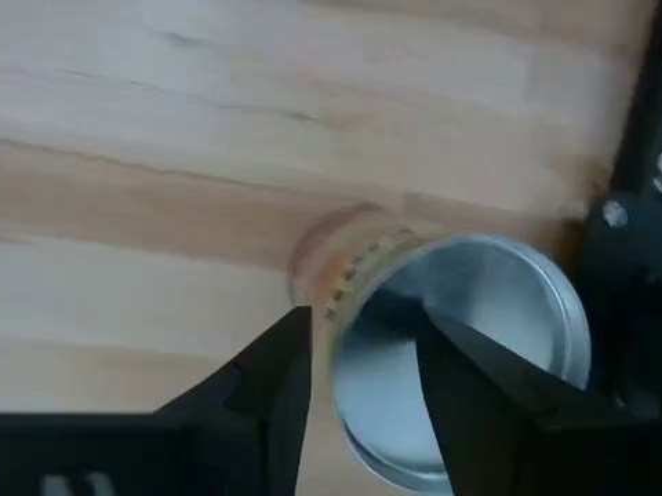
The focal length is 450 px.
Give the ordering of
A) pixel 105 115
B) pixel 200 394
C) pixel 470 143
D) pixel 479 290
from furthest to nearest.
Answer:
pixel 470 143
pixel 105 115
pixel 479 290
pixel 200 394

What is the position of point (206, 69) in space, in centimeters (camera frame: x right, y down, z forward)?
(-5.2, -7.4, 18.3)

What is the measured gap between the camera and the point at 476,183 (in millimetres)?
207

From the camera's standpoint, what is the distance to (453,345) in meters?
0.084

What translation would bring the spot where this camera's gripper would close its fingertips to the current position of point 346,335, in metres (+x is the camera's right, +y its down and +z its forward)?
(-0.005, 0.003, 0.004)

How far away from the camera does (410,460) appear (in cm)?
12.0

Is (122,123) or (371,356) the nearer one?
(371,356)

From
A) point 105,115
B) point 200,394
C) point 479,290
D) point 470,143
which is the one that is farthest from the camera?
point 470,143

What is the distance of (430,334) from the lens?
0.096 meters

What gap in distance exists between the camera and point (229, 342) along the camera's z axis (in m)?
0.199

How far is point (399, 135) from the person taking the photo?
19.9 cm

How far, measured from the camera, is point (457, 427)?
8.3 centimetres

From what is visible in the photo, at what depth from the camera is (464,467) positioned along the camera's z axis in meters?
0.081

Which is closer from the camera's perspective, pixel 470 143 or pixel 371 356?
pixel 371 356

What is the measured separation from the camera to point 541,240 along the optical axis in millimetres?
215

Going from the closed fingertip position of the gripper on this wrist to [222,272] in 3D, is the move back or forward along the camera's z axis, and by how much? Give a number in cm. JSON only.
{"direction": "forward", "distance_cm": 8.5}

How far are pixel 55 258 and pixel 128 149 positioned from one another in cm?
5.5

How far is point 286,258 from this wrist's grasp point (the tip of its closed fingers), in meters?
0.094

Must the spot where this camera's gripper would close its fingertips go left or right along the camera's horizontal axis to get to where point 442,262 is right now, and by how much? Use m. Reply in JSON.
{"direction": "right", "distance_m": 0.019}

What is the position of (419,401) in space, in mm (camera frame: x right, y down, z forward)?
(24, 42, 122)

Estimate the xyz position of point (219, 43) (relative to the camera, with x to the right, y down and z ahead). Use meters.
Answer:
(-0.046, -0.085, 0.183)

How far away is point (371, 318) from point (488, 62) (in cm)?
14.7

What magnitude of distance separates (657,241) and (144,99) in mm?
231

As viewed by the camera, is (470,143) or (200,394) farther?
(470,143)

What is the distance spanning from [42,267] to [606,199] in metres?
0.246

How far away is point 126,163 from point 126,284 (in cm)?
5.1

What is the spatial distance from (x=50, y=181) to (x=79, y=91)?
1.50 inches
